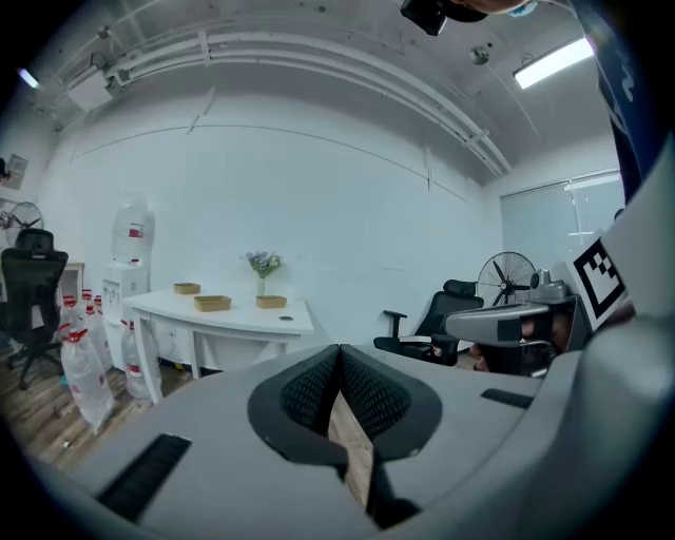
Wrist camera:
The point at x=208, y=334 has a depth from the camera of 1005 mm.
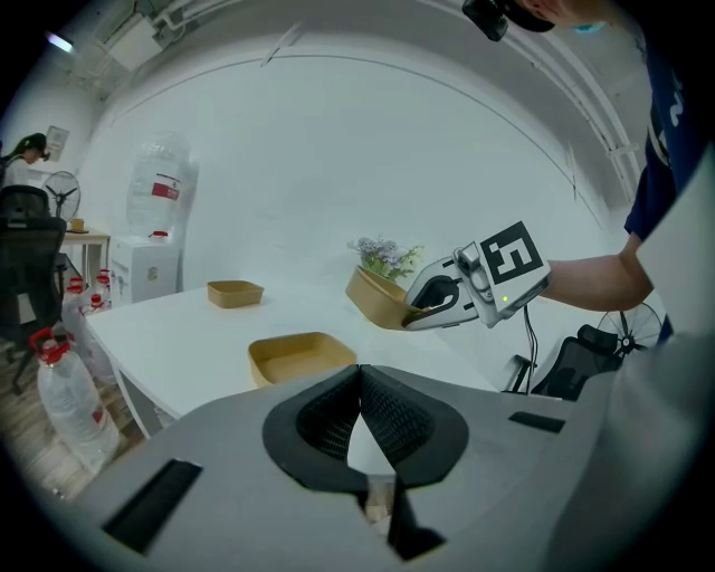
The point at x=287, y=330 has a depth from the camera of 409 mm.
